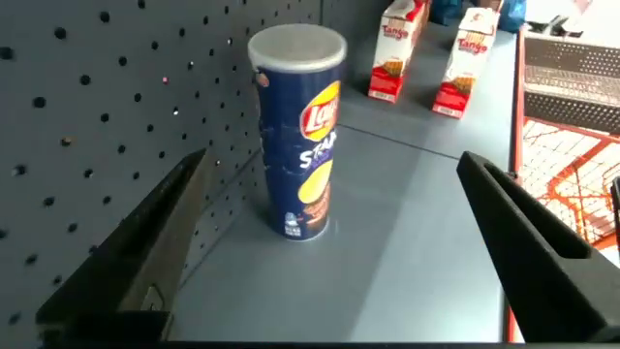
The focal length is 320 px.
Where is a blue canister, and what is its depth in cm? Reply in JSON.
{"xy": [297, 51], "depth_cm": 21.8}
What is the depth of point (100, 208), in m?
0.194
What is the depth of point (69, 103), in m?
0.157
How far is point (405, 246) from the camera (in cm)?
33.3
